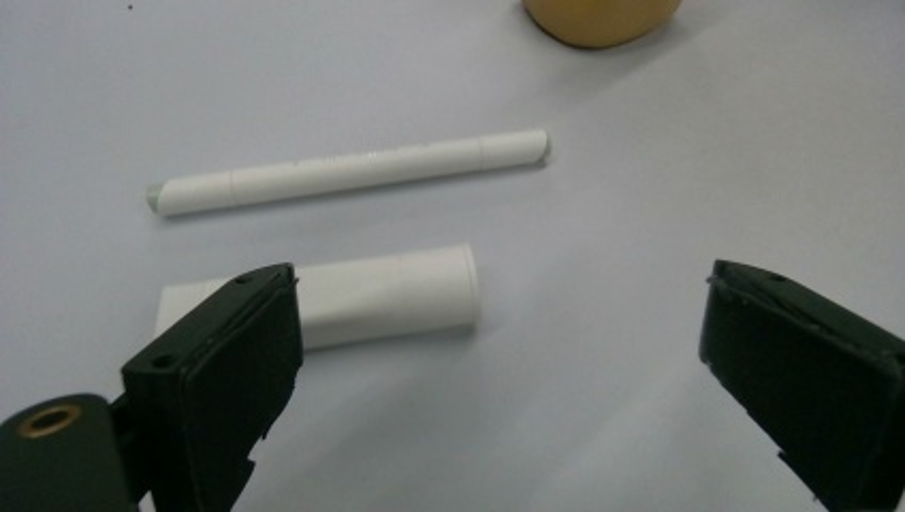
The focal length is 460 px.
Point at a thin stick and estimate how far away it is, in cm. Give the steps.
Location: (353, 169)
Opposite edges: (148, 201), (549, 144)
Size in the image = sqrt((549 - 148)^2 + (201 - 144)^2) = 405 px
Real size: about 14.5 cm
Distance from the camera = focal length * real size / size in the image = 460 * 14.5 / 405 = 16.5 cm
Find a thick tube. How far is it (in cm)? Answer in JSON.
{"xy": [374, 295], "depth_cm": 12.6}
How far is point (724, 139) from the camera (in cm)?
19.4
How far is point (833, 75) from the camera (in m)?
0.220
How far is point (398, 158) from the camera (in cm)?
16.8
